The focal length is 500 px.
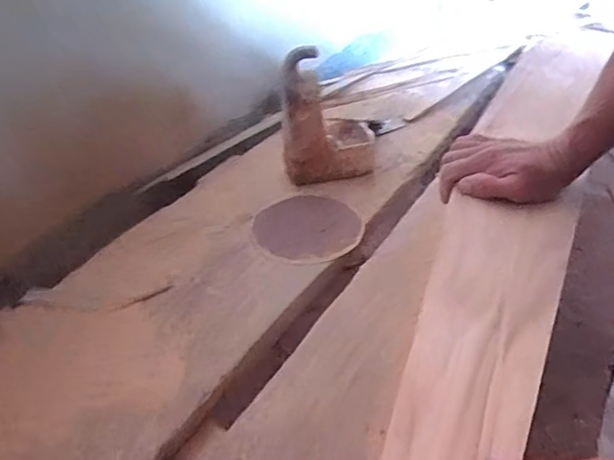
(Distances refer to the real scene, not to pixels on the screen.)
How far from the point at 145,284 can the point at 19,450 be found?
238mm

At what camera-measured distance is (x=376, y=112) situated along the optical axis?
1.035 m

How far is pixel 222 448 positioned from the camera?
491 millimetres

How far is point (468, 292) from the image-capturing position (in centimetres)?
43.3

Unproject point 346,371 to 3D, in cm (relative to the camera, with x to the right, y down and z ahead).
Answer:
(4.4, 15.6, 55.0)

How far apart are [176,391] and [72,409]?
0.353ft

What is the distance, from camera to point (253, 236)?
747 millimetres

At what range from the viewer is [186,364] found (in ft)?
1.858

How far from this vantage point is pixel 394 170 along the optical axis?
88.0 cm

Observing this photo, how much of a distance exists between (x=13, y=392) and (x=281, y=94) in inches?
30.27

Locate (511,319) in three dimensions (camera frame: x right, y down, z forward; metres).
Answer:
(0.168, 0.073, 0.408)

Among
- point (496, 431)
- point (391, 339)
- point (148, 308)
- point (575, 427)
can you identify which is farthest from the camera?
point (148, 308)

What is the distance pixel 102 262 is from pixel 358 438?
42.9 centimetres

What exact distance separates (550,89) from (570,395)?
473mm

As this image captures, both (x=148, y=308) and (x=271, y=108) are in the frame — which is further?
(x=271, y=108)

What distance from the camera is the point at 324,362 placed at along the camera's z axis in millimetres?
563

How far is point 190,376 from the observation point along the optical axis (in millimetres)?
553

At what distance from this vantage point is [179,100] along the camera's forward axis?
0.896 metres

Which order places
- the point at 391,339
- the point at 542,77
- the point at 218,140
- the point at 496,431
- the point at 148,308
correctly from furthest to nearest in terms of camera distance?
the point at 218,140 > the point at 542,77 > the point at 148,308 > the point at 391,339 > the point at 496,431

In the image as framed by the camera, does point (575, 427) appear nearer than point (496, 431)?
No

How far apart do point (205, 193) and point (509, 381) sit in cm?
58.4

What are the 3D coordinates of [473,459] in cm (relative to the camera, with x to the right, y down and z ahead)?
(10.7, 14.8, 32.1)

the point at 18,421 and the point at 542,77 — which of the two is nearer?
the point at 18,421
